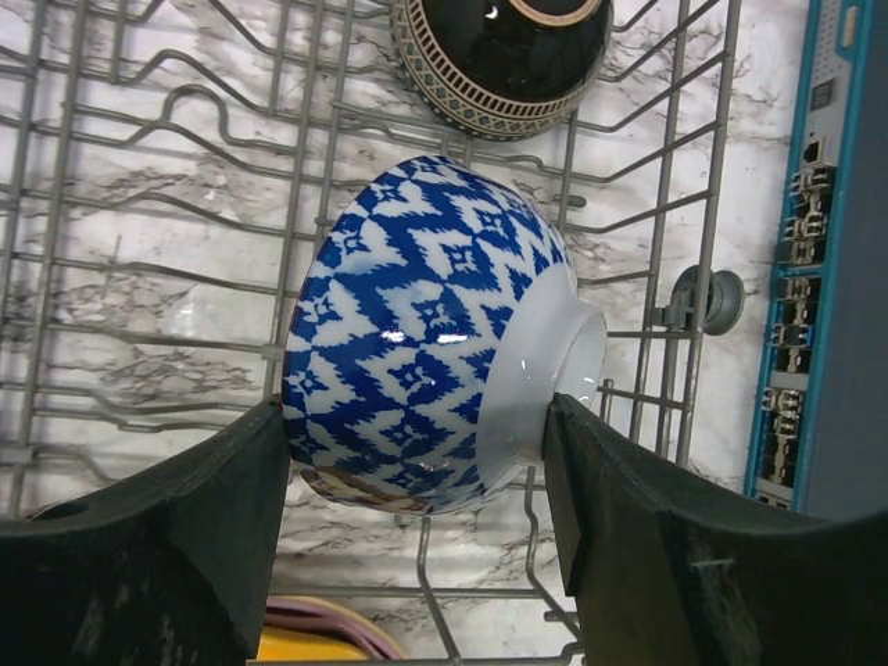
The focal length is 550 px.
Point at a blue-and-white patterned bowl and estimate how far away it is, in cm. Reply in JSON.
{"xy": [441, 325], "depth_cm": 12.2}
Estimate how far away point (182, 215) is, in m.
0.26
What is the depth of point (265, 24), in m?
0.27
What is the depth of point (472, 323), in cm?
12.4
